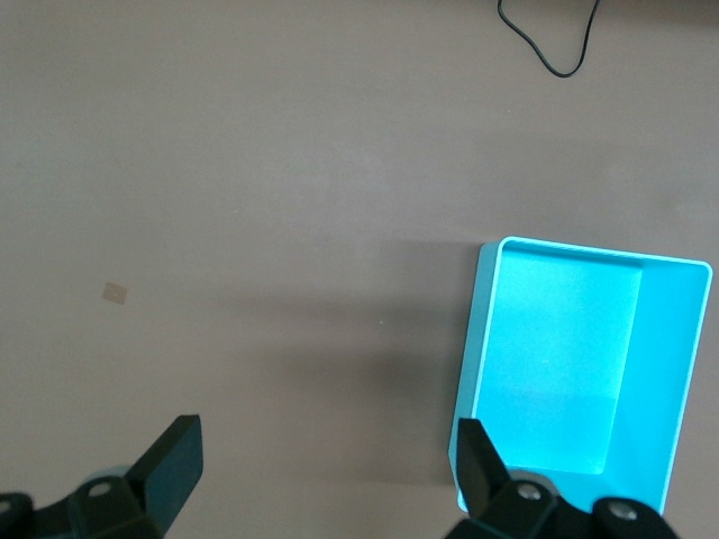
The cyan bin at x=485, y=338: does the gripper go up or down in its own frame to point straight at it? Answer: down
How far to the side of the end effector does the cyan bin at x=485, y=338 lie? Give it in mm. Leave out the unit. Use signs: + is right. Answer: 151
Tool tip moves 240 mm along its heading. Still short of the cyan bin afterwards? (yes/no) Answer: yes
